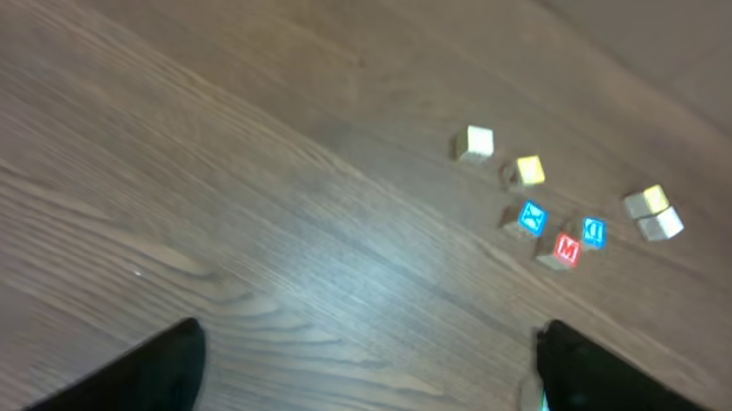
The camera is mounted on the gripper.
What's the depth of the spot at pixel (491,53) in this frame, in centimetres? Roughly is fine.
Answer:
50cm
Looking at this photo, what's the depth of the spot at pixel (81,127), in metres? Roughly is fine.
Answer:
0.35m
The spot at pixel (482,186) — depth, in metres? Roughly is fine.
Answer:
0.44m
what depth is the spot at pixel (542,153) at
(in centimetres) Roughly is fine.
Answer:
48cm
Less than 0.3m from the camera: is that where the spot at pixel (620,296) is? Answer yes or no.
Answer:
no
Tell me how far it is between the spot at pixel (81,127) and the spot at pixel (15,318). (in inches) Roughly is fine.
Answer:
7in
